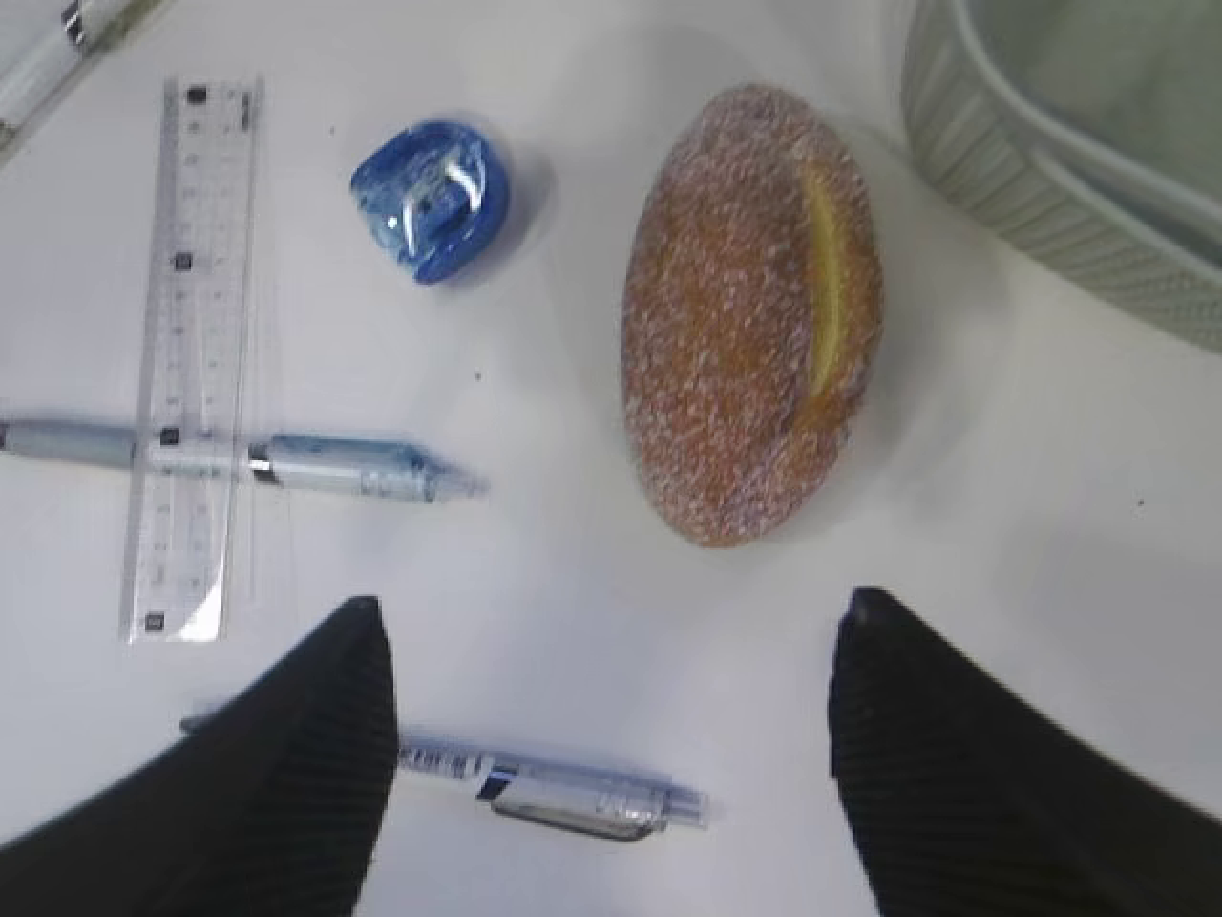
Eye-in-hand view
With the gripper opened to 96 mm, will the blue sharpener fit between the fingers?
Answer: yep
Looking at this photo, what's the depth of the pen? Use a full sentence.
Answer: Seen from the camera, the pen lies at a depth of 268 mm.
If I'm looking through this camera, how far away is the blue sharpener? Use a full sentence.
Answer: Relative to the camera, the blue sharpener sits at a depth of 256 mm.
